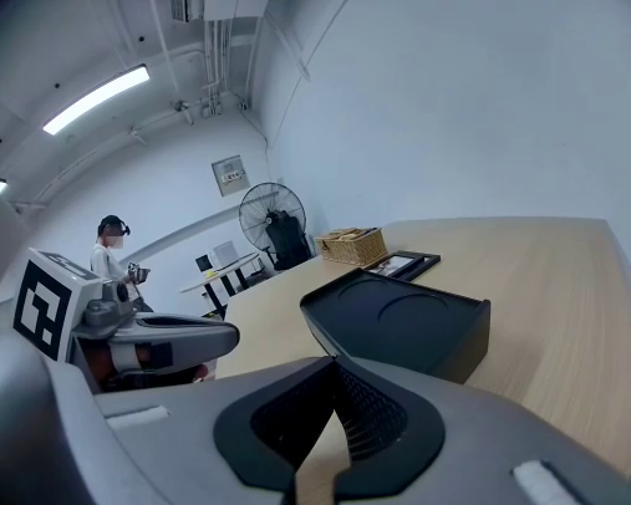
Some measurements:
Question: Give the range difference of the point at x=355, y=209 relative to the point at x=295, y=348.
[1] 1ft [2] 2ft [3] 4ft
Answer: 3

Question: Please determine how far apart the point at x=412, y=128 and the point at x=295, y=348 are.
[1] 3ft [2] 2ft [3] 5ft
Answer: 1

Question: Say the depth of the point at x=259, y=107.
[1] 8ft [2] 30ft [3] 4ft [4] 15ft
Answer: 1

